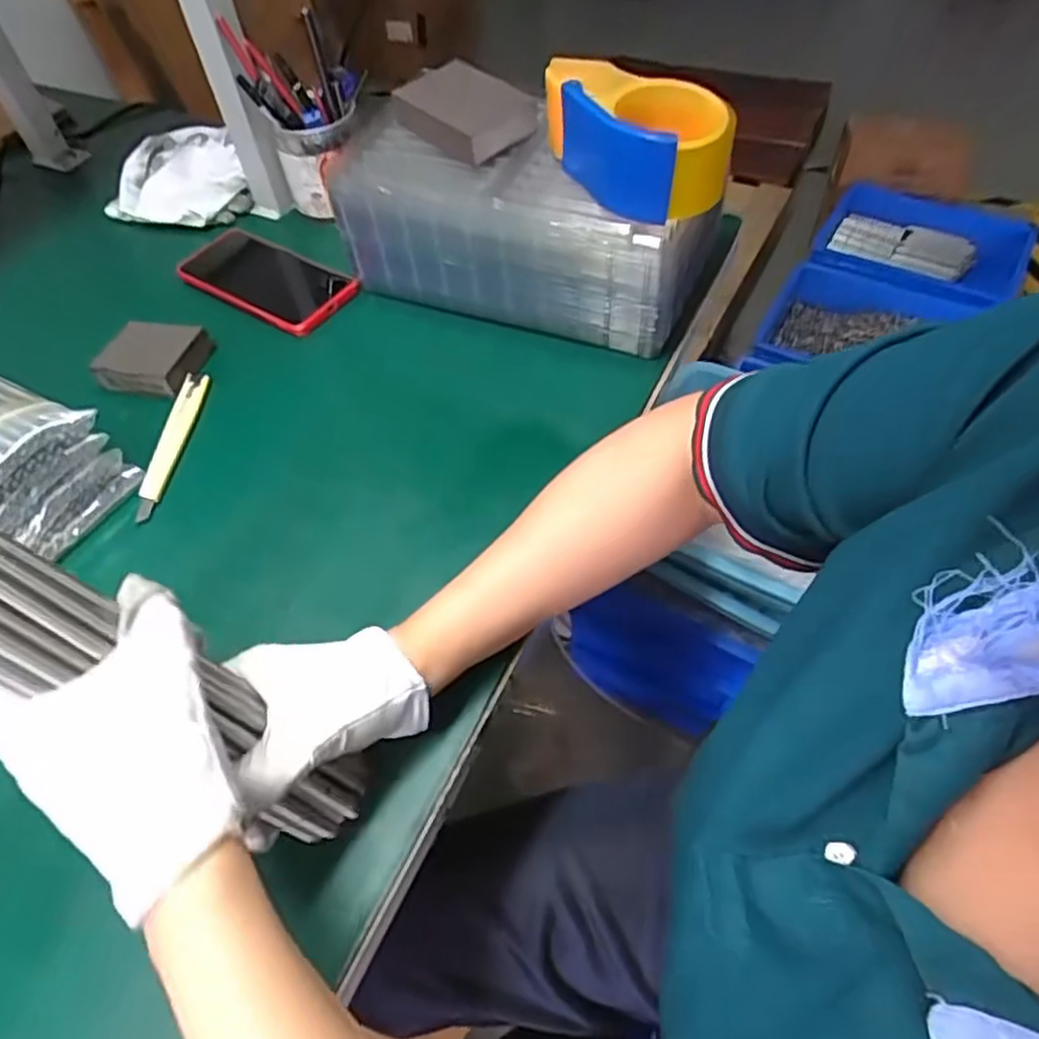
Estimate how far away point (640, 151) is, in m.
0.452
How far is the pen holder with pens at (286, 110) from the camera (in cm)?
65.2
